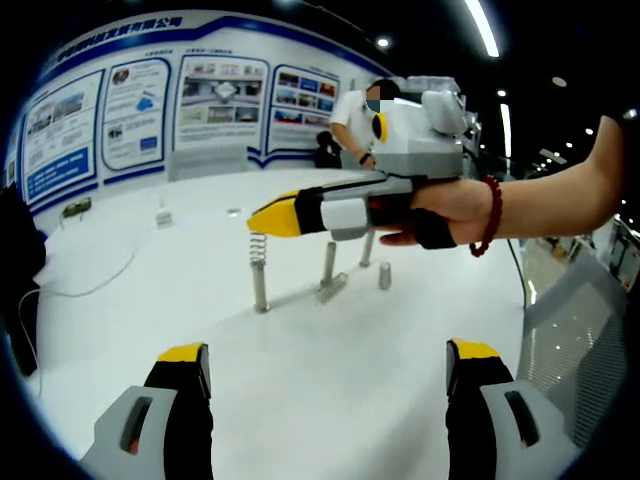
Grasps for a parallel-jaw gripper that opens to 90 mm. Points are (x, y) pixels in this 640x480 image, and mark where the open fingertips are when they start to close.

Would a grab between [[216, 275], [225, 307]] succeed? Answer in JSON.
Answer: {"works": false, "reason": "misses"}

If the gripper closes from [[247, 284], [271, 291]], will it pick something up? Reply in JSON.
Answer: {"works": true}

